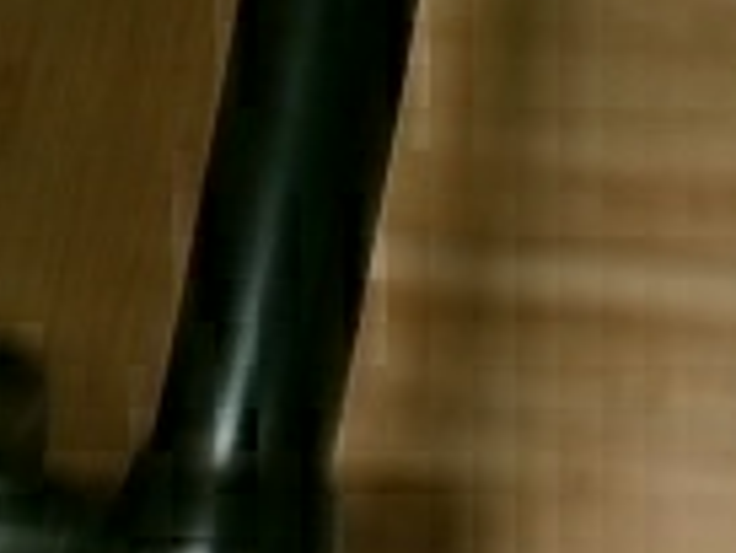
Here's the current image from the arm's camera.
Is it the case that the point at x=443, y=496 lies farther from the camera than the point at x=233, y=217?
Yes.
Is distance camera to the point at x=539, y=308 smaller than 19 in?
Yes.
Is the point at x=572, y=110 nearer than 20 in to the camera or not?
Yes.
